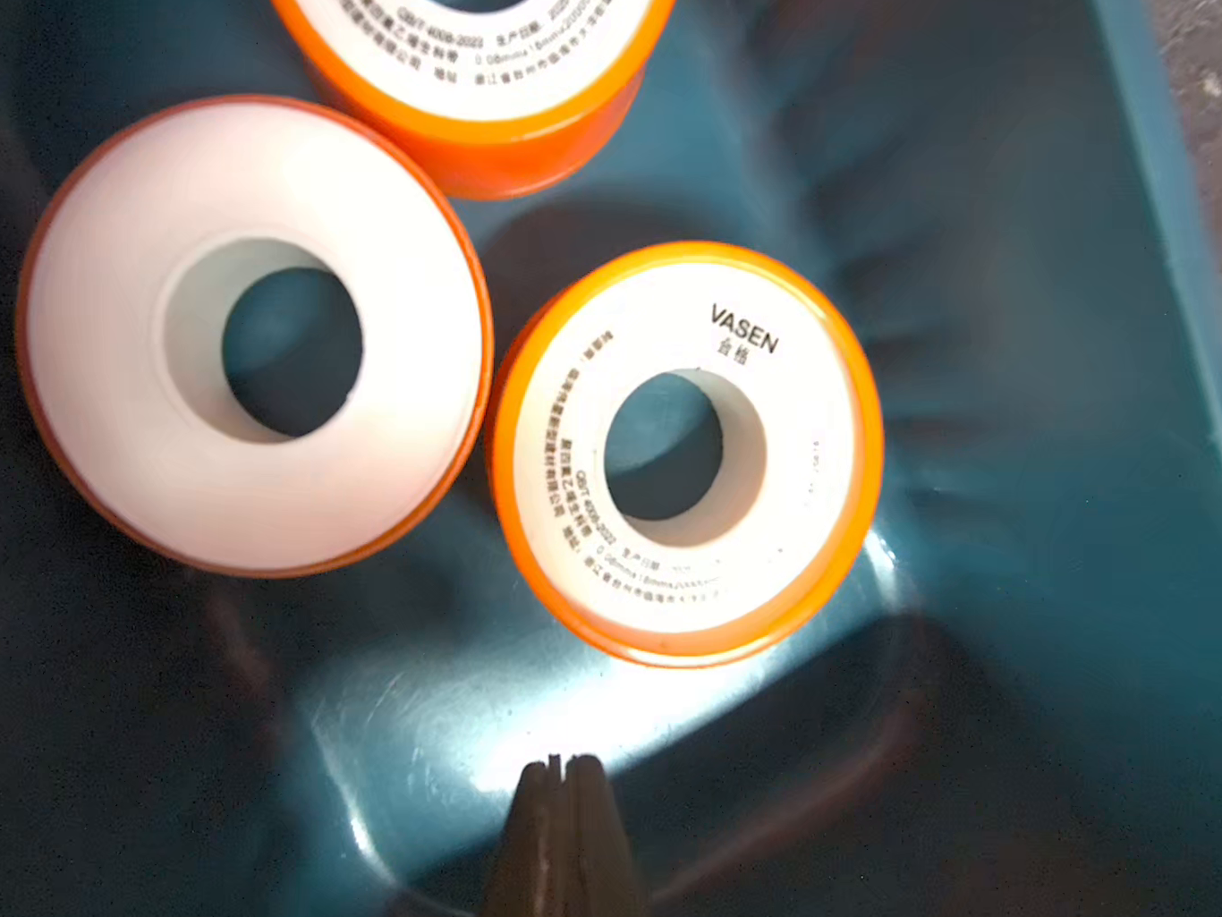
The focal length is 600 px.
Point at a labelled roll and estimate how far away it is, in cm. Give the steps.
Pixel: (242, 188)
Endpoints: (18, 307), (490, 364)
Apparent span = sqrt((490 - 18)^2 + (364 - 307)^2) = 475 px
Real span ≈ 7.0 cm
Depth = focal length * real span / apparent span = 600 * 7.0 / 475 = 8.8 cm
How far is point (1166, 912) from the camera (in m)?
0.09
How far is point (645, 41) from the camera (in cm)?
9.9
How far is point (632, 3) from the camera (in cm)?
9.8
